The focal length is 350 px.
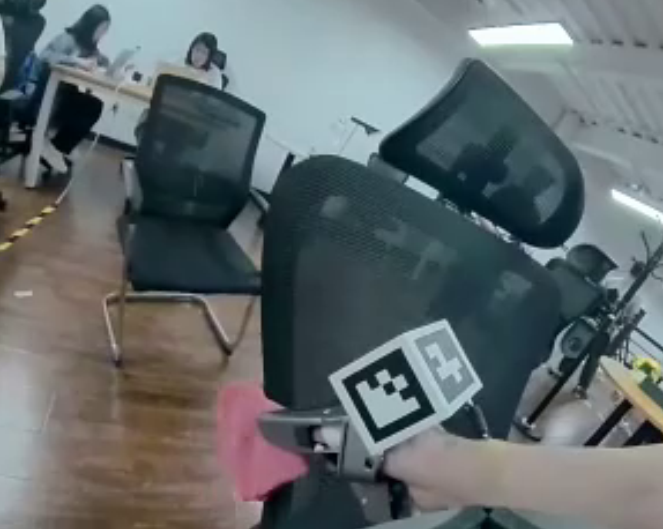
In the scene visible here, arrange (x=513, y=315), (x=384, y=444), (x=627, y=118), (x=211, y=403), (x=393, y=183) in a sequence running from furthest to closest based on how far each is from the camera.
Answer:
1. (x=627, y=118)
2. (x=211, y=403)
3. (x=513, y=315)
4. (x=393, y=183)
5. (x=384, y=444)

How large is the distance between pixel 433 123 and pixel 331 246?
0.563ft

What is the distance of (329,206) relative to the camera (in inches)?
14.95

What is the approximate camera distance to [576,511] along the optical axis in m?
0.15

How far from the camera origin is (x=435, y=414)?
0.21 metres

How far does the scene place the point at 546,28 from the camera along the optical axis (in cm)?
193.8

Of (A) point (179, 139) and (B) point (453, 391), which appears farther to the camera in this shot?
(A) point (179, 139)

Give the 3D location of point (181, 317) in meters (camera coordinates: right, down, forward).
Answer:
(-0.714, 0.225, 1.727)

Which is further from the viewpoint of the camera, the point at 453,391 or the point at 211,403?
the point at 211,403

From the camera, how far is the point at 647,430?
1102 millimetres

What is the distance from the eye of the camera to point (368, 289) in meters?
0.41

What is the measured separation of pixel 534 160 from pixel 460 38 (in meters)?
3.94

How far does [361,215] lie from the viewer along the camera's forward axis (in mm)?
398

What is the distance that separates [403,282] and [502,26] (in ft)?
9.54

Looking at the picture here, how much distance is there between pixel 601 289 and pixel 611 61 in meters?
2.15

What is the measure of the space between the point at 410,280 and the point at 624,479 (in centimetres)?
32.6

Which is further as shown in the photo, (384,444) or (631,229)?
(631,229)

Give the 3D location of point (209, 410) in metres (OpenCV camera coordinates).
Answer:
(-0.476, 0.505, 1.282)

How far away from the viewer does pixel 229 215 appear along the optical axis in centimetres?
166.2

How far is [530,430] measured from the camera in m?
1.86

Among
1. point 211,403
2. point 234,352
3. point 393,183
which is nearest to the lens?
point 393,183

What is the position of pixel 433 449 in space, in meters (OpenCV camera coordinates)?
(0.065, 0.131, 0.218)

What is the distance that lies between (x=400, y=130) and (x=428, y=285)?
0.19 meters
